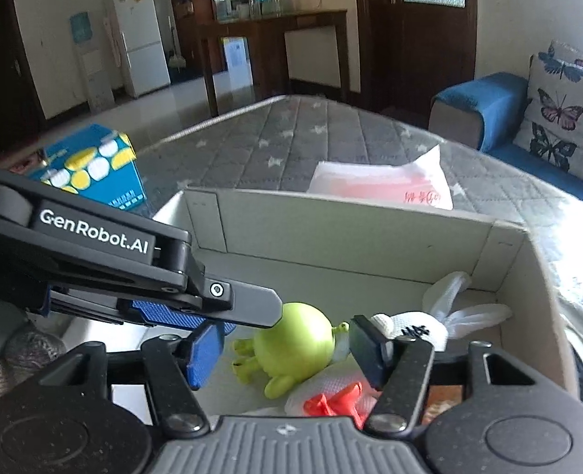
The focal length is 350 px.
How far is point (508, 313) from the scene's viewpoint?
20.2cm

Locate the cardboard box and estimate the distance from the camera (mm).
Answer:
(515, 260), 222 mm

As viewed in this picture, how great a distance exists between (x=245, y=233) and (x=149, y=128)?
9.500 ft

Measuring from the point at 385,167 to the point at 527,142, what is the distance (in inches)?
48.38

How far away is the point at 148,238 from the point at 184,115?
3110mm

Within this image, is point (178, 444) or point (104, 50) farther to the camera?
point (104, 50)

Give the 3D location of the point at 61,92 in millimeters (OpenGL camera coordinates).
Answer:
(-2876, 1815, -3378)

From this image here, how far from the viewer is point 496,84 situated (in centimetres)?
114.5

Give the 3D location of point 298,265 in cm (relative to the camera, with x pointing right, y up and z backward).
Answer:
(0.5, -2.4, -29.1)

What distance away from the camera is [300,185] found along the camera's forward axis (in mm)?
408

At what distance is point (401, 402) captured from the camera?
0.210ft

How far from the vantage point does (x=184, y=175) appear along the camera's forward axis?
1.510 ft

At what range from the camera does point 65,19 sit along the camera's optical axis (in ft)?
9.54

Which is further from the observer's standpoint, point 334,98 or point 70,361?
point 334,98

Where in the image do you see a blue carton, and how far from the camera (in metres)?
(94,170), 0.341 metres

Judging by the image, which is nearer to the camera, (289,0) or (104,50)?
(289,0)

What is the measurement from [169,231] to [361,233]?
180mm

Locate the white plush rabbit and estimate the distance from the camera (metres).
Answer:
[422,326], 0.182 metres

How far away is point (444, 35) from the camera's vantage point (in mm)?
1729

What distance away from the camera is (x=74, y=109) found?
11.789 ft

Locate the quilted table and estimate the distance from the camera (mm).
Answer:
[287,144], 503 mm
